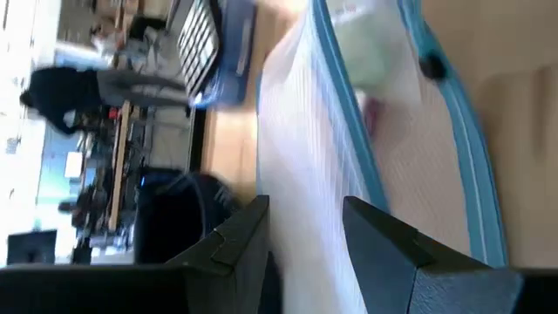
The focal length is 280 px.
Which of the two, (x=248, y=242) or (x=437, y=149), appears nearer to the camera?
(x=248, y=242)

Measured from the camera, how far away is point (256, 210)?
0.088 m

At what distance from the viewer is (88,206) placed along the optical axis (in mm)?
2757

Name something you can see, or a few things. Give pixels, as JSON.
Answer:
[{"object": "pouch", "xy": [304, 131]}]

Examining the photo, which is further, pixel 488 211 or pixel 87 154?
pixel 87 154

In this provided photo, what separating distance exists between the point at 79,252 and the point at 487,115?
3384 mm

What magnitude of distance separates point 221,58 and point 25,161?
3924 millimetres

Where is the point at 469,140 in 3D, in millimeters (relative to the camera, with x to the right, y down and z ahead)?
(108, -11, 161)

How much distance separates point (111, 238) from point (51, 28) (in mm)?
2765

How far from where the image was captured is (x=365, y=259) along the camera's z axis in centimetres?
8.3

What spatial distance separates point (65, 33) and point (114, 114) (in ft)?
4.908

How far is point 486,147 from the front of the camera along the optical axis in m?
0.154

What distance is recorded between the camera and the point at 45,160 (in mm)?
3200

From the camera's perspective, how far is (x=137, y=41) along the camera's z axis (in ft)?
11.968

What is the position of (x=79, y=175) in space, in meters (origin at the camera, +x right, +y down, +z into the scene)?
(-2.393, 0.192, 3.322)

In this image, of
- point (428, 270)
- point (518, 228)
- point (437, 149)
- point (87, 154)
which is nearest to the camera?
point (428, 270)

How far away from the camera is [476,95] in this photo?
161mm

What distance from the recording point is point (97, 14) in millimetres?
3696
